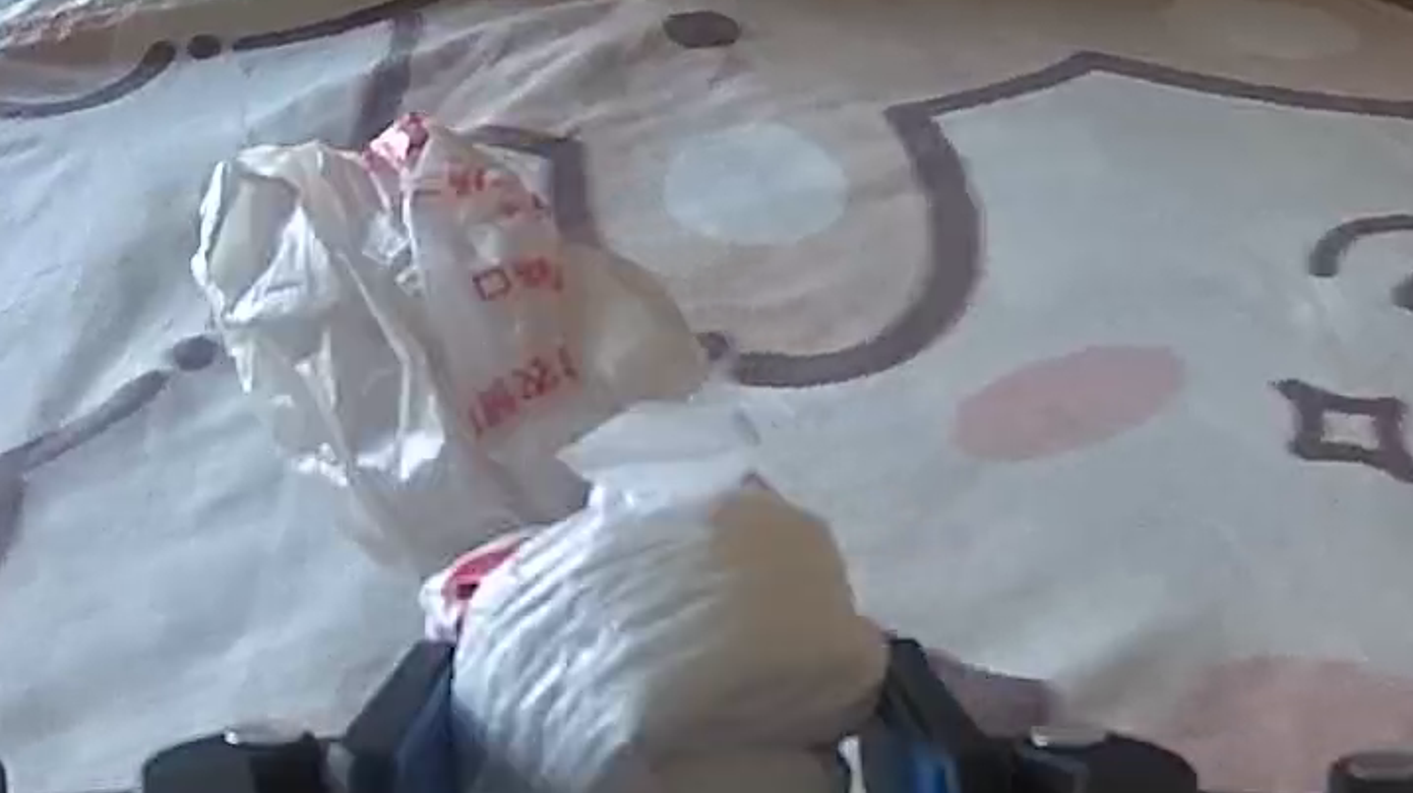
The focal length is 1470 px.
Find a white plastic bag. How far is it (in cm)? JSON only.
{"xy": [410, 319], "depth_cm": 15.7}
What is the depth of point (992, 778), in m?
0.098
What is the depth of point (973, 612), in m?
0.227
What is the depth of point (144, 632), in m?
0.244
